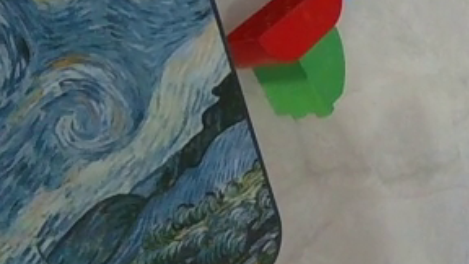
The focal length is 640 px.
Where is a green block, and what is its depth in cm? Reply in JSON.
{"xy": [306, 87], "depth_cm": 28.9}
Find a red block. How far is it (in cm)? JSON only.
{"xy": [280, 33], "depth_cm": 27.5}
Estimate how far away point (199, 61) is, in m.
0.19
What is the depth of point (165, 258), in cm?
17.2
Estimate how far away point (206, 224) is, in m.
0.18
